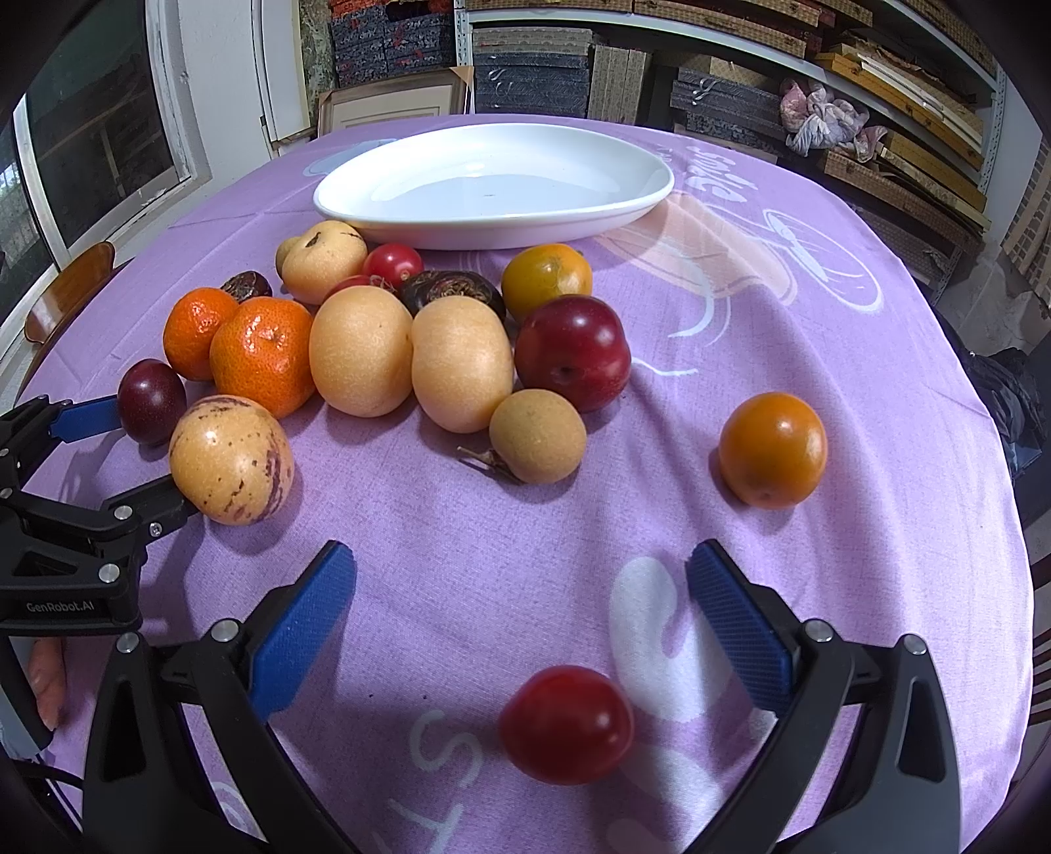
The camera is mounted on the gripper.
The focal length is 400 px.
Of the statements the longan is nearer or the small red tomato @ 567,723 is nearer, regarding closeness to the lens, which one is an error?
the longan is nearer

Measuring how far the orange fruit @ 772,449 is from the longan, with the tape's end hooked on the longan, which way does the tape run across the photo: left or right?
right

From the camera's viewpoint, would 'go right of the small red tomato @ 567,723' be a good hint for finding the orange fruit @ 772,449?
yes

Which of the orange fruit @ 772,449 or the small red tomato @ 567,723 sits with a smaller gap to the image's upper border?
the orange fruit

